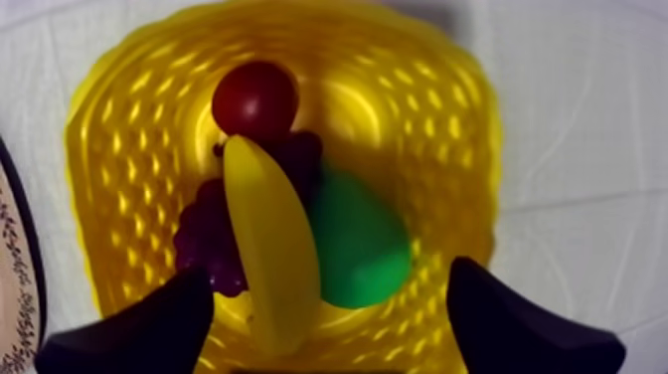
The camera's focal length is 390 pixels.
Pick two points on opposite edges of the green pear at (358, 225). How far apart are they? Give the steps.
True size: about 7.9 cm
Edges: (351, 176), (371, 306)
Apparent size = sqrt((371 - 351)^2 + (306 - 176)^2) = 132 px
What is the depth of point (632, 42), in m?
0.26
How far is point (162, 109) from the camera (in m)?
0.19
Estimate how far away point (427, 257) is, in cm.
22.0
